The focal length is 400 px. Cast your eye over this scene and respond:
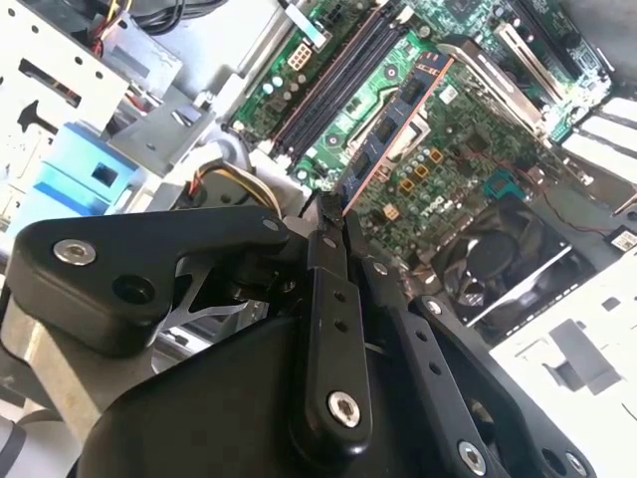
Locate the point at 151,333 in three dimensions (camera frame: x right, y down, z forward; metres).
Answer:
(-0.029, 0.017, 0.069)

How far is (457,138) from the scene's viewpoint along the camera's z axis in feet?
1.184

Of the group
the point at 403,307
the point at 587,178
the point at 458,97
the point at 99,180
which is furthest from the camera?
the point at 458,97

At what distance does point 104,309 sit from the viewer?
0.211ft

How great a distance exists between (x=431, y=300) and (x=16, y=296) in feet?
0.331

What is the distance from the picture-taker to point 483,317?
28.4 cm

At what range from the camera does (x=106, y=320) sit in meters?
0.064

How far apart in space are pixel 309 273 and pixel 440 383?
0.039m

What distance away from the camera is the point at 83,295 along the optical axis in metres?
0.064

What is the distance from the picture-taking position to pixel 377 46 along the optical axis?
0.314m

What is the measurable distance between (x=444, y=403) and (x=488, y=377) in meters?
0.028

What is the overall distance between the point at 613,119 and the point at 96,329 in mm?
410

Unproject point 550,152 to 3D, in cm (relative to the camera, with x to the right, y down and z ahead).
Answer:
(17.6, -6.4, 29.5)

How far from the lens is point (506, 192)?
332 mm

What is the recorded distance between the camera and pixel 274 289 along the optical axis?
4.44 inches

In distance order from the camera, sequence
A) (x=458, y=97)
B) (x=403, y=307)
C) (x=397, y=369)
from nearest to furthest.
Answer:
(x=397, y=369) → (x=403, y=307) → (x=458, y=97)

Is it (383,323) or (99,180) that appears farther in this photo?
(99,180)

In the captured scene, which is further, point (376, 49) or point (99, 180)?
point (376, 49)

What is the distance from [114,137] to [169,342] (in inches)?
5.37

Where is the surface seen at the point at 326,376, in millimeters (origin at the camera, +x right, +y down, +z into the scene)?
(2, 24, 67)

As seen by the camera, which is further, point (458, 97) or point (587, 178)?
point (458, 97)

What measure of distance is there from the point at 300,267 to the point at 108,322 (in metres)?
0.053

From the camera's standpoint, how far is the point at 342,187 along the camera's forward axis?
162 mm
